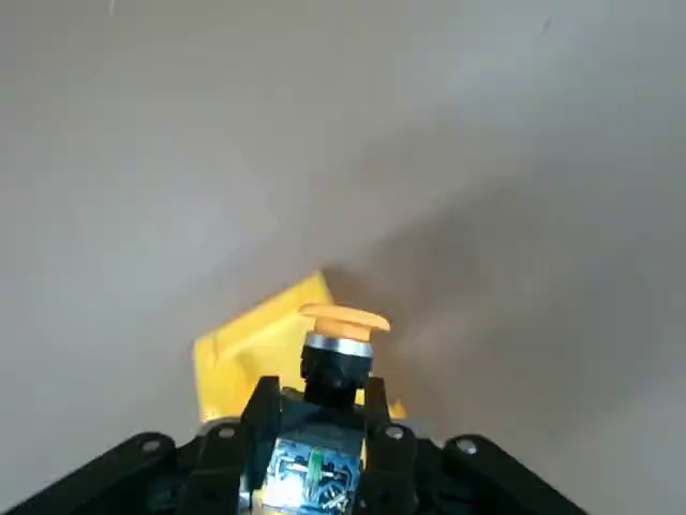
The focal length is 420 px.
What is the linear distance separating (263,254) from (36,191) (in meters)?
0.184

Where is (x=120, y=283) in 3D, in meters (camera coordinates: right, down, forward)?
(-0.184, 0.017, 0.340)

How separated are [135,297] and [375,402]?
0.283 meters

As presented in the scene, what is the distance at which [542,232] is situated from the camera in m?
0.343

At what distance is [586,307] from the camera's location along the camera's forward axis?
1.165 ft

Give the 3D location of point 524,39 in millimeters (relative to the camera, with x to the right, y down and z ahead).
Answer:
(139, -173, 318)

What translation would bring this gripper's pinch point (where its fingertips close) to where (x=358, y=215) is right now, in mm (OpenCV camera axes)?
(19, -90, 180)

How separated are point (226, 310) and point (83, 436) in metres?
0.173

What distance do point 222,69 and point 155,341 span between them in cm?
22.6

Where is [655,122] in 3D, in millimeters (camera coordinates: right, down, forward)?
(250, -113, 331)

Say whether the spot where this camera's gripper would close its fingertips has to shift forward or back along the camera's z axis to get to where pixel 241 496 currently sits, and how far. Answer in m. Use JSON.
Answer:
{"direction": "back", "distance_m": 0.058}

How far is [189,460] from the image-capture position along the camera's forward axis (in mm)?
103

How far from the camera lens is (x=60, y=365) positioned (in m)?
0.350

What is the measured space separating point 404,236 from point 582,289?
0.526 feet

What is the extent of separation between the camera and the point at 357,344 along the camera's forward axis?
6.41 inches

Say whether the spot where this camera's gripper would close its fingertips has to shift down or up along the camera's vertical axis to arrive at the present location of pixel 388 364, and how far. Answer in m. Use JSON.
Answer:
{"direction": "down", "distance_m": 0.036}

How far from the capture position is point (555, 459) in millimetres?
379

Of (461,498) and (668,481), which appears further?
(668,481)

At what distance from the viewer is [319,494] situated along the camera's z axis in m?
0.142

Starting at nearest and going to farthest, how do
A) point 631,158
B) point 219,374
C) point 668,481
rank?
point 219,374
point 631,158
point 668,481

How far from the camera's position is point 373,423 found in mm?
115

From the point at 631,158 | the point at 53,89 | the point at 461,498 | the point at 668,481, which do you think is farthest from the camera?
the point at 668,481

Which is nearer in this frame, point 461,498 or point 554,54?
point 461,498

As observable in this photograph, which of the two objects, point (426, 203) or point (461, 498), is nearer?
point (461, 498)

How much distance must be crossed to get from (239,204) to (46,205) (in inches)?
6.03

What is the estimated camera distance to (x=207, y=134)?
1.057ft

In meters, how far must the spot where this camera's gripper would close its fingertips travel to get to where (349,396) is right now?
0.011
